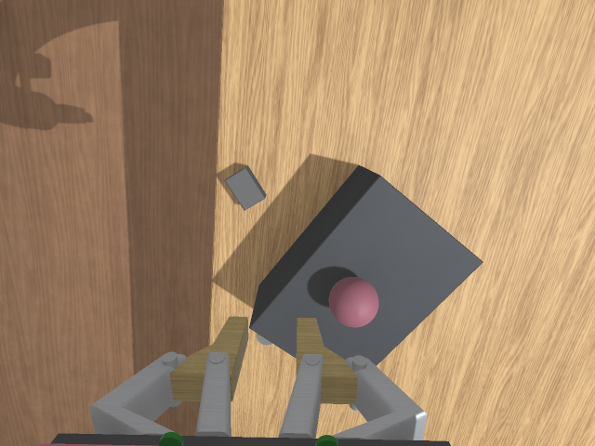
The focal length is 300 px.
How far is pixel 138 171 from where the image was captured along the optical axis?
3.331ft

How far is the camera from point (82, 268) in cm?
111.3

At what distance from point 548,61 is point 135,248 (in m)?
1.179

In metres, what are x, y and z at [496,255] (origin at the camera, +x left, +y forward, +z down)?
(-0.246, 0.374, 0.040)

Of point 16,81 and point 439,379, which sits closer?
point 439,379

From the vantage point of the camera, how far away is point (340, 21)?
300 millimetres

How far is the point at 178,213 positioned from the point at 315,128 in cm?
85.1

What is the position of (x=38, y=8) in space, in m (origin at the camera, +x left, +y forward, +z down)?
(0.752, 0.880, -0.623)

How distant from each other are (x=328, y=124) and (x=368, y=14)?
110 millimetres

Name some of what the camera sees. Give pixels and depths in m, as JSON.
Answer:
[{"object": "ball", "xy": [353, 302], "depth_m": 0.244}, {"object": "block", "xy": [245, 188], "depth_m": 0.322}, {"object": "box", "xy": [371, 251], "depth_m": 0.274}]

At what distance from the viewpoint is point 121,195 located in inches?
40.86

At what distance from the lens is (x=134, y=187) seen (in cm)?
103.0

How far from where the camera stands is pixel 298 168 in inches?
13.41

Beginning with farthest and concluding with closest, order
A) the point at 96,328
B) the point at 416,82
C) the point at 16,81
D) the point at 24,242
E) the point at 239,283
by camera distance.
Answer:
the point at 96,328 → the point at 24,242 → the point at 16,81 → the point at 239,283 → the point at 416,82

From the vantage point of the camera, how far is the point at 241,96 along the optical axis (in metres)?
0.319

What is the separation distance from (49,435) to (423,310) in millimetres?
1816

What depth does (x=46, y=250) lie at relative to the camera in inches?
42.96

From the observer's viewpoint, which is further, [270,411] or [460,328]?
[270,411]
